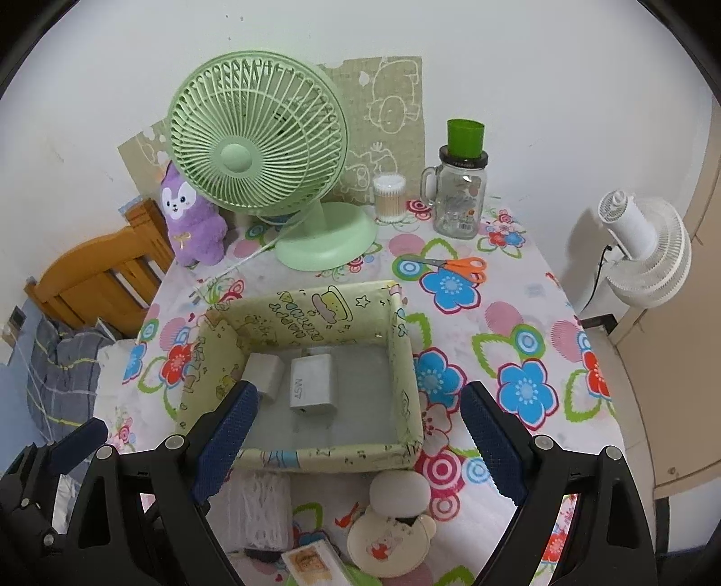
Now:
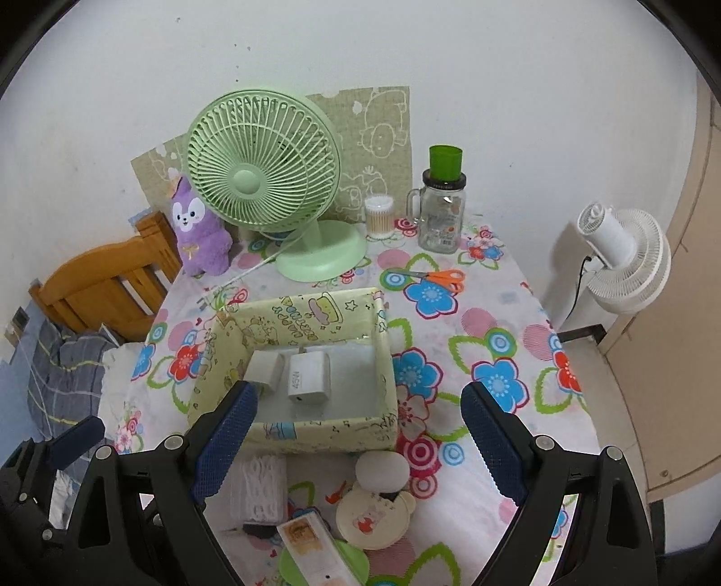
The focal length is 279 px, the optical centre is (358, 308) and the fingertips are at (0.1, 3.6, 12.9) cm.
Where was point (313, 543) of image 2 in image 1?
[322, 573]
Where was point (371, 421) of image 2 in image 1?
[391, 451]
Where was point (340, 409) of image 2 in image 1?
[350, 421]
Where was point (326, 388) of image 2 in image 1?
[333, 398]
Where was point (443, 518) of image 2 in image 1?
[465, 541]
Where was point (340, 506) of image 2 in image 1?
[352, 531]
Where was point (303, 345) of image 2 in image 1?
[307, 346]
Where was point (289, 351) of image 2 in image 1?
[291, 353]
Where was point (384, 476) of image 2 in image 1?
[402, 499]
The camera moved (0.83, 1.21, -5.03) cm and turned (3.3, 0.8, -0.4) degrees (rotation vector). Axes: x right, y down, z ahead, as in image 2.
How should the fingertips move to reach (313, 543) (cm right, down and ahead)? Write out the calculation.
In image 1: (322, 573)
Lens distortion: too large to triangulate
Estimated depth ≈ 19.0 cm
Right of the camera ≈ -4.2 cm
Down from the camera ≈ 22.1 cm
From the fingertips = (right, down, depth) - fingertips = (-4.2, 22.1, 19.0) - (0.1, 3.6, 12.9) = (-4.3, 18.5, 6.1) cm
Would the fingertips close on that exact spot? no
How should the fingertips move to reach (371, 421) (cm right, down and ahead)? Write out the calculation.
In image 1: (391, 451)
Lens distortion: too large to triangulate
Estimated depth ≈ 20.5 cm
Right of the camera ≈ 1.0 cm
Down from the camera ≈ 8.8 cm
From the fingertips = (right, down, depth) - fingertips = (1.0, 8.8, 20.5) - (0.1, 3.6, 12.9) = (0.9, 5.2, 7.6) cm
Would the fingertips close on that exact spot? no
